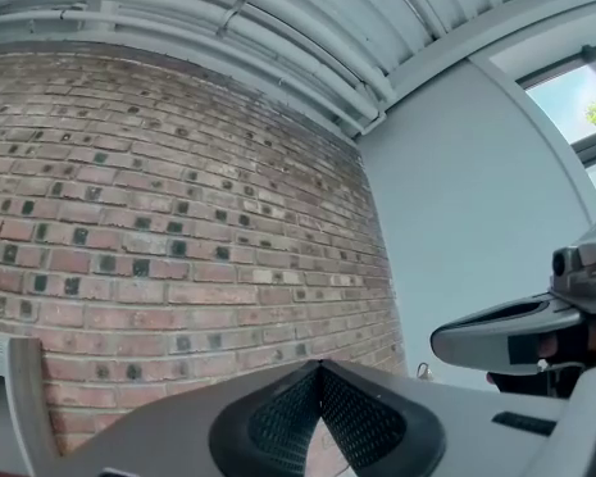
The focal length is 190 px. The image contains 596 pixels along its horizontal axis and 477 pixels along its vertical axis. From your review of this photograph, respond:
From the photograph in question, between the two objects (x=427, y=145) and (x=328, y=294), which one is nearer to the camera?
(x=328, y=294)

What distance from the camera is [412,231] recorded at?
0.981m

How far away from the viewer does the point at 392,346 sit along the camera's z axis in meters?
0.798

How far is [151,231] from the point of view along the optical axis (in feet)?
1.435

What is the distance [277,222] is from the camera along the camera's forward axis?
0.681 m

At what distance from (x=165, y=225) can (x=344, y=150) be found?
1.161 metres

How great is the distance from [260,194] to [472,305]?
1018 millimetres

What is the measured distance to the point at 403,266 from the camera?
983 mm

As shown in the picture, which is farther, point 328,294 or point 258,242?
point 328,294

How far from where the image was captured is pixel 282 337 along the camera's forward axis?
1.700 feet

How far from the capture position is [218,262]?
1.670ft

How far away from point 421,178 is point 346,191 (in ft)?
1.477

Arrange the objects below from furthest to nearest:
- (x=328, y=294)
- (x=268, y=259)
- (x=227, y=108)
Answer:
1. (x=227, y=108)
2. (x=328, y=294)
3. (x=268, y=259)

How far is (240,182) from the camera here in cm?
65.5

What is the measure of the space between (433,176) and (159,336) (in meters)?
1.338

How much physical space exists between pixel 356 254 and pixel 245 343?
637 millimetres

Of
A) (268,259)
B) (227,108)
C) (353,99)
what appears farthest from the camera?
(353,99)

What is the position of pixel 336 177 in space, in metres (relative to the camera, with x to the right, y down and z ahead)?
(0.205, -0.337, 1.043)

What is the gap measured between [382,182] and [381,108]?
526mm

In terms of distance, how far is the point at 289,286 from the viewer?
0.604 meters

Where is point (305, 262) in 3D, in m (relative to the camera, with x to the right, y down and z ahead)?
(0.027, 0.084, 0.685)

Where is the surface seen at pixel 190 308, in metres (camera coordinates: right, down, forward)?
(-0.263, 0.160, 0.421)

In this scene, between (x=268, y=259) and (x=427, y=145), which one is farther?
(x=427, y=145)
